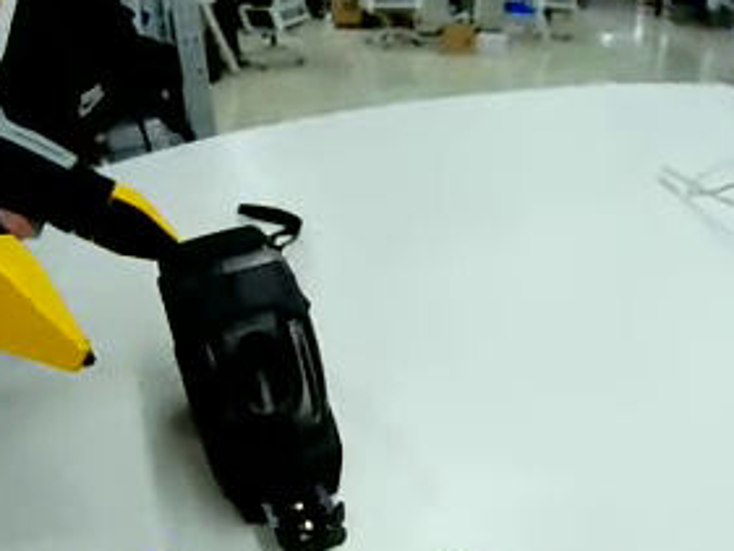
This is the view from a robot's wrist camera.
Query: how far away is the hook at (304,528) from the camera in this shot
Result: Measured from the camera, the hook at (304,528) is 175 mm away.
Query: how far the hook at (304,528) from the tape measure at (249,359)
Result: The 3D distance between the hook at (304,528) and the tape measure at (249,359) comes to 63 mm.
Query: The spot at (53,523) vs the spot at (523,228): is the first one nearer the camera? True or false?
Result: True.
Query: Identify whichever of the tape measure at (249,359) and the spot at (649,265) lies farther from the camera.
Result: Comparing the spot at (649,265) and the tape measure at (249,359), the more distant object is the spot at (649,265).
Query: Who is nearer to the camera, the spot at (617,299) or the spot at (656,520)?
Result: Of the spot at (617,299) and the spot at (656,520), the camera is closer to the spot at (656,520).
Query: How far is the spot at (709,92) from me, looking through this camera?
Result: The spot at (709,92) sits 682 mm from the camera.
